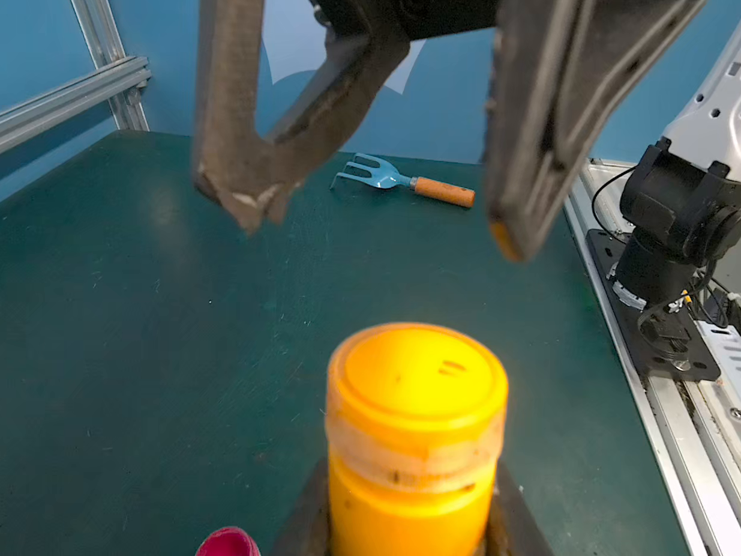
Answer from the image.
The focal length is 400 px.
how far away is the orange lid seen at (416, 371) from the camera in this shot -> The camera is separated from the orange lid seen at (416, 371) by 2.8 inches.
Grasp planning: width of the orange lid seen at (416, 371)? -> Measured across, the orange lid seen at (416, 371) comes to 1.2 inches.
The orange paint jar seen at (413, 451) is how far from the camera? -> The distance from the camera to the orange paint jar seen at (413, 451) comes out to 2.4 inches.
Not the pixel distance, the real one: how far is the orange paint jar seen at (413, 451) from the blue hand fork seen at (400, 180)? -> The direct distance between the orange paint jar seen at (413, 451) and the blue hand fork seen at (400, 180) works out to 19.4 inches.
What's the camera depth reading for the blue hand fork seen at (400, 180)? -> The distance between the lens and the blue hand fork seen at (400, 180) is 21.5 inches.
